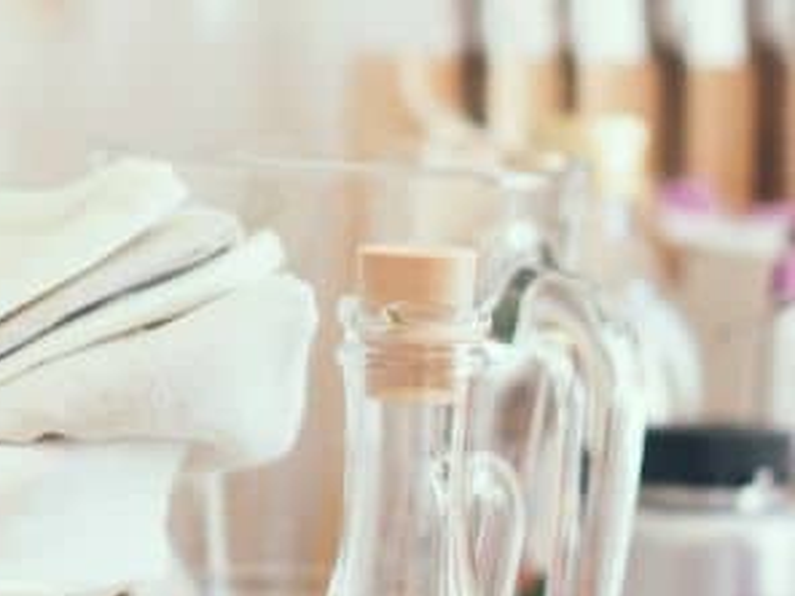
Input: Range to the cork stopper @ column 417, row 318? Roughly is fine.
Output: 93 cm
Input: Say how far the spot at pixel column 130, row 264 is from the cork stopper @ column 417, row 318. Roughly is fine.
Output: 11 cm
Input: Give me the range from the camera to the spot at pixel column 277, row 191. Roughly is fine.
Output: 113 cm
